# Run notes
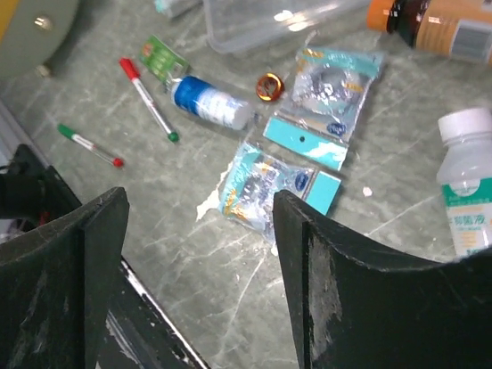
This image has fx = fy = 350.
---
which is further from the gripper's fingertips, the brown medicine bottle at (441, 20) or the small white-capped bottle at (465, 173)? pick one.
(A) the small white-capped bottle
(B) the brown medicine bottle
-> B
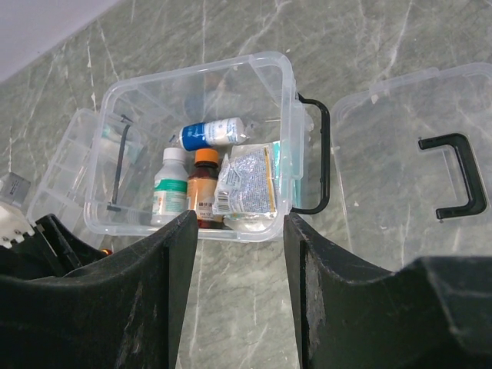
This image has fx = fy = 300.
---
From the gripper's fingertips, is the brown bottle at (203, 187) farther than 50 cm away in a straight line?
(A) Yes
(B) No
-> B
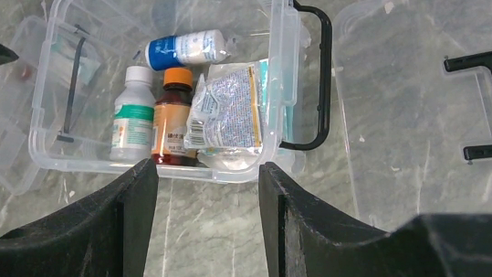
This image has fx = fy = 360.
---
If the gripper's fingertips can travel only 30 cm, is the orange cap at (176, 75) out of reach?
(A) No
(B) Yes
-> A
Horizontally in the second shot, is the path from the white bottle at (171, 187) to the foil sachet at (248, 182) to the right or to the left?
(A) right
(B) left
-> A
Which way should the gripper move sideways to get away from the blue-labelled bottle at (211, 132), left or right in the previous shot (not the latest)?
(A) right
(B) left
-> A
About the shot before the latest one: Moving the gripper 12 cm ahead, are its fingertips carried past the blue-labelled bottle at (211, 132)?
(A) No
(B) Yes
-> A
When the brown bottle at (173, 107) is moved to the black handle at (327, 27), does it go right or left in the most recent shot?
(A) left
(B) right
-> B
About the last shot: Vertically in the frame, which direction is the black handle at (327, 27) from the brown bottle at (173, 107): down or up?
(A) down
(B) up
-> B
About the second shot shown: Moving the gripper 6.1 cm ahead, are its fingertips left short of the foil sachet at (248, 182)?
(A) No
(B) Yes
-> B
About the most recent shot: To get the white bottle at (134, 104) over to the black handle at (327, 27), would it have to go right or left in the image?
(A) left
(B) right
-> B
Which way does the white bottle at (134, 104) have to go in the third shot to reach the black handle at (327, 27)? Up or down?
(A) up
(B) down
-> A
